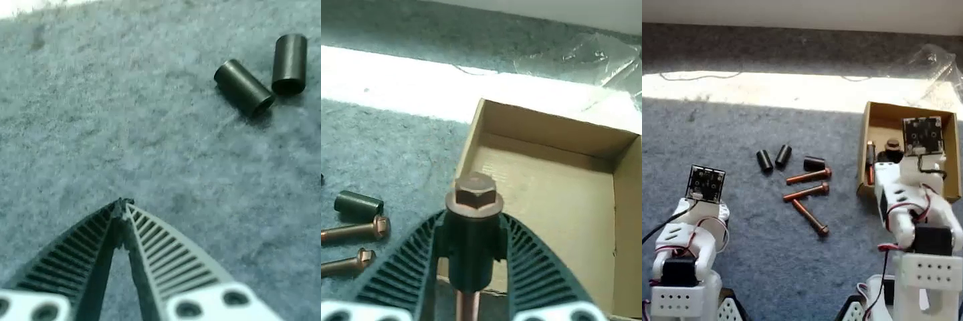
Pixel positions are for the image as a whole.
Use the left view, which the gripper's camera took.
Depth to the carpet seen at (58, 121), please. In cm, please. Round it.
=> 20 centimeters.
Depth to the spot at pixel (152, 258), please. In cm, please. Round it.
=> 9 centimeters.
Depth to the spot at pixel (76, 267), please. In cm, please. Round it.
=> 9 centimeters.
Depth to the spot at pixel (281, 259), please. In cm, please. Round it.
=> 15 centimeters.
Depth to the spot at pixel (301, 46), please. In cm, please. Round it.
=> 18 centimeters.
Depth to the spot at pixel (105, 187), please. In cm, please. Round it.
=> 18 centimeters.
